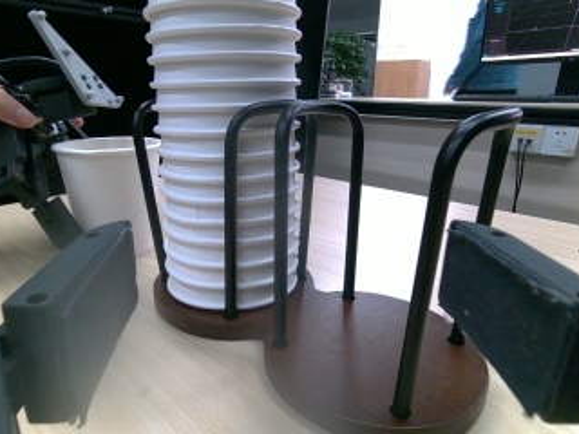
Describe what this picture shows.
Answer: A stack of white cups stands in one side of a dark wooden holder with black rods on a light table, with gripper fingers on both sides and a separate white cup at the left.
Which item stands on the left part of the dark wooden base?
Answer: A stack of white cups
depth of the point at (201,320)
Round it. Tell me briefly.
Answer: The camera depth at the point at (201,320) is 22cm.
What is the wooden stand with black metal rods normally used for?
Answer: Holding stacks of cups
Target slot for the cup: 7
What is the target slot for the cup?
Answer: Slot 7
